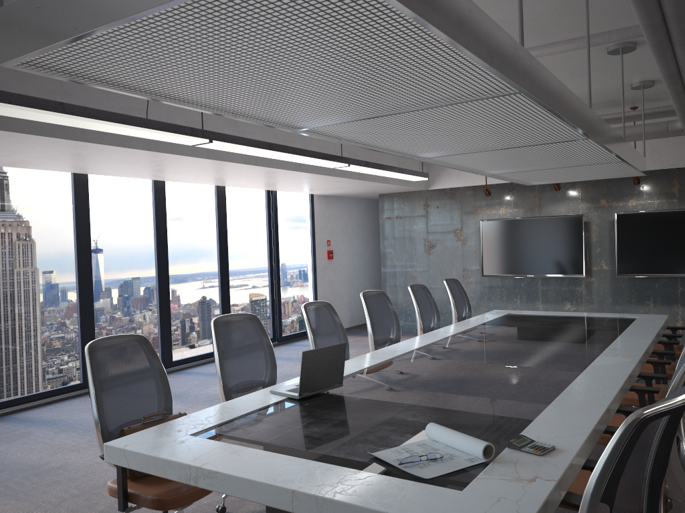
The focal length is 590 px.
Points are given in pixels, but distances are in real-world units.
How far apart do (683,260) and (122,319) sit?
756cm

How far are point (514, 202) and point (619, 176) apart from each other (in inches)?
107

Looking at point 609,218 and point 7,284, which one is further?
point 609,218

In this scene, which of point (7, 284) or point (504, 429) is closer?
point (504, 429)

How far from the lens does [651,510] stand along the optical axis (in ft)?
6.32

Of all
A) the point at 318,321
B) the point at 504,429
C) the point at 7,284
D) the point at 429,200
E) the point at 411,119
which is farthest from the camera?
the point at 429,200

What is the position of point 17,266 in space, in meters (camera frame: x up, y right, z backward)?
(-0.11, -3.46, -6.31)

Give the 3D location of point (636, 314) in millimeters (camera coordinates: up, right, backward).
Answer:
(-632, 3172, -6401)

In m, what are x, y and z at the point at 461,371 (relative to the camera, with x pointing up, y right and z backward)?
(-0.77, 0.80, -3.98)

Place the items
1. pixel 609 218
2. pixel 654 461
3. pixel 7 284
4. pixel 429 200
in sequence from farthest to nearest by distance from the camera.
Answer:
pixel 429 200 > pixel 609 218 > pixel 7 284 > pixel 654 461

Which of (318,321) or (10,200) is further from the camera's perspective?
(10,200)

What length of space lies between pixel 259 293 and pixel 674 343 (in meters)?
6.07

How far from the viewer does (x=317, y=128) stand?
11.5 feet

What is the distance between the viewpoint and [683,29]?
3445 millimetres

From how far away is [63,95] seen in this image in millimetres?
4700

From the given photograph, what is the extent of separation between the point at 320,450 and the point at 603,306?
757 centimetres

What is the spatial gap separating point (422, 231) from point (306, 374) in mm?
7407

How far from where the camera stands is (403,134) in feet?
12.4

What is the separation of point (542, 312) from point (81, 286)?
536 cm

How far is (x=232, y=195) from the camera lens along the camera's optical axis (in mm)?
9094

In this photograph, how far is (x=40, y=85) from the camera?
4.54 m

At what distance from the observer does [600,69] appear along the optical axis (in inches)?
242

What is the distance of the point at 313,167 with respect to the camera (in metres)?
7.54
